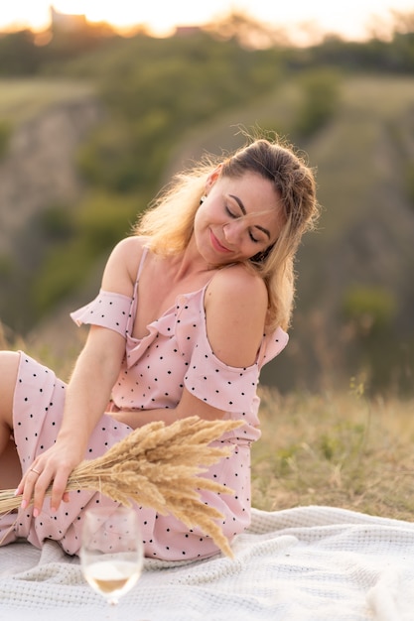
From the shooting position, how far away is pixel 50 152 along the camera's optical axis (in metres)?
39.7

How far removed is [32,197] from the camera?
38.5 meters

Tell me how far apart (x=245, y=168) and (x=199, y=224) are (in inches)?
8.5

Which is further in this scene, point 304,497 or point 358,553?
point 304,497

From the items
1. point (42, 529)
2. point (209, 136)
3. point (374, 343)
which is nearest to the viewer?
point (42, 529)

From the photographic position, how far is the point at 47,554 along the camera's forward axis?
254 centimetres

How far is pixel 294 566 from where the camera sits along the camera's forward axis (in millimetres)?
2561

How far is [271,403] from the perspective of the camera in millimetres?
4570

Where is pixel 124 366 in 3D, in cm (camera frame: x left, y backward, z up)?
(26, -277, -18)

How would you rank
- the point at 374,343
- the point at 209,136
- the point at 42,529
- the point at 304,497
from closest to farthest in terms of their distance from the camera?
the point at 42,529 → the point at 304,497 → the point at 374,343 → the point at 209,136

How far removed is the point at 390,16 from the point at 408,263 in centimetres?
846

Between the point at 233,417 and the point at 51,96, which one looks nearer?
the point at 233,417

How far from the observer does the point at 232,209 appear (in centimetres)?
250

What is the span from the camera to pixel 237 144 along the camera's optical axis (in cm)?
3347

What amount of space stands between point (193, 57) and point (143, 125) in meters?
4.71

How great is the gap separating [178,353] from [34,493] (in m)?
0.63

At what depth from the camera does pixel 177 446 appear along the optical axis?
1.86 meters

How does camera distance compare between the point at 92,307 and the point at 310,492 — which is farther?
the point at 310,492

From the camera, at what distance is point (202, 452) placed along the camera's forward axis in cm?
185

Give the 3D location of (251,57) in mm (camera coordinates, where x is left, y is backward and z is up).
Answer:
(-2162, -42375, 12275)

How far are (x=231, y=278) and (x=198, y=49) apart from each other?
4267cm

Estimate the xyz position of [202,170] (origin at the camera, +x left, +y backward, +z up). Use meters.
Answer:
(0.02, -2.94, 0.47)

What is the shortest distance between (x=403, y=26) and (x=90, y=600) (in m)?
28.6
